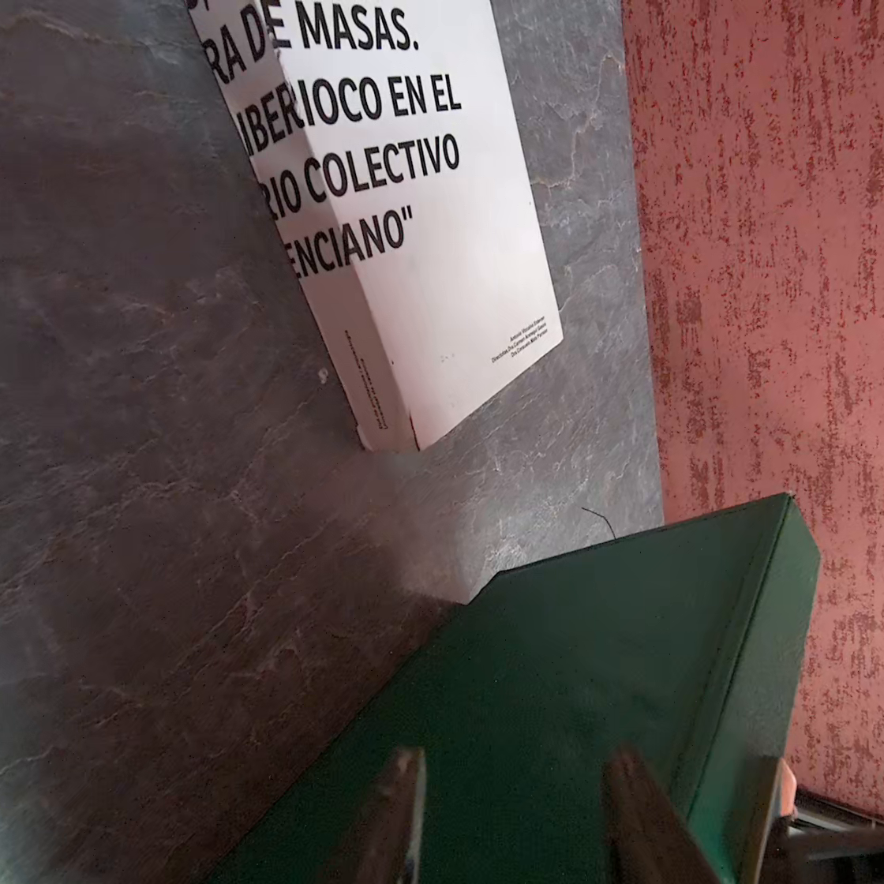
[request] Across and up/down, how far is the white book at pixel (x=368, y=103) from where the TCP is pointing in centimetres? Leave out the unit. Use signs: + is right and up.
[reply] -6.4, 11.7
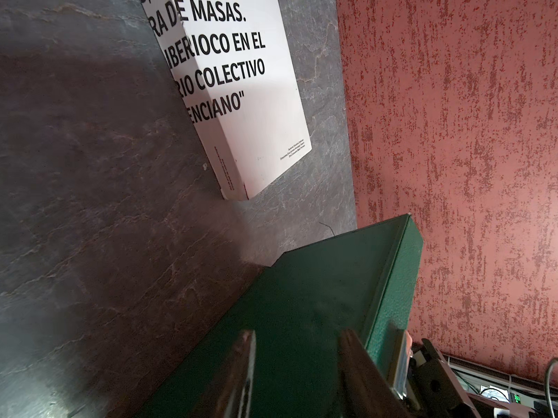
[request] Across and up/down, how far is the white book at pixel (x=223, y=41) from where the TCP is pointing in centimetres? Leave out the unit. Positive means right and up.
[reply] -7.2, 12.0
